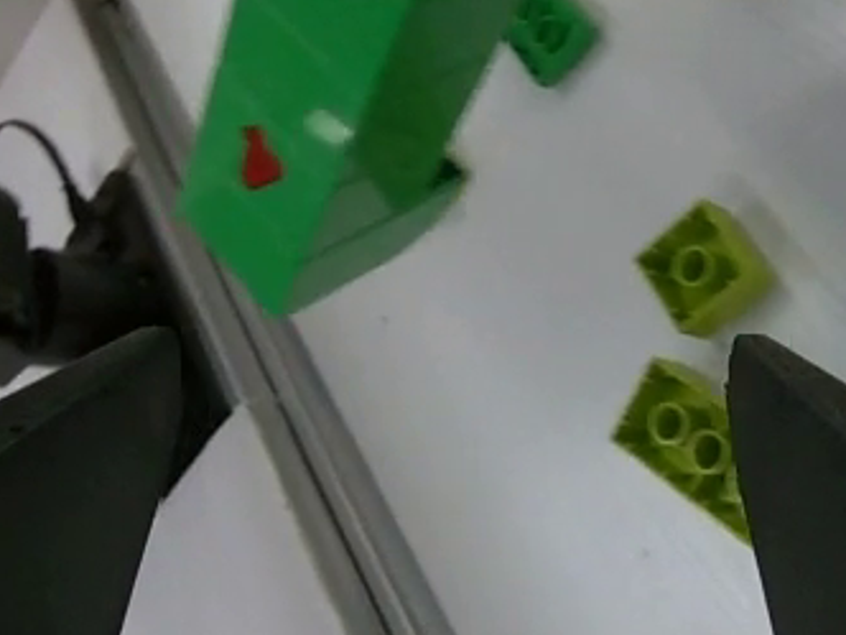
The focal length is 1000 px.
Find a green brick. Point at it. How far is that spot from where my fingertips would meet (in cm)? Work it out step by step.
Where the fingertips would meet: pixel (449, 353), depth ≈ 14.9 cm
Green brick: pixel (707, 271), depth ≈ 31.6 cm
Ahead = object depth - fingertip depth = 31.6 - 14.9 = 16.7 cm
Right of the fingertips ≈ 7.5 cm
Down from the fingertips ≈ -0.4 cm
Total distance = √(ahead² + right² + down²) = √(16.7² + 7.5² + (-0.4)²) = 18.3 cm
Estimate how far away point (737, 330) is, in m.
0.328
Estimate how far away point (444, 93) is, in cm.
16.1
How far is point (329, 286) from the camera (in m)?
0.186
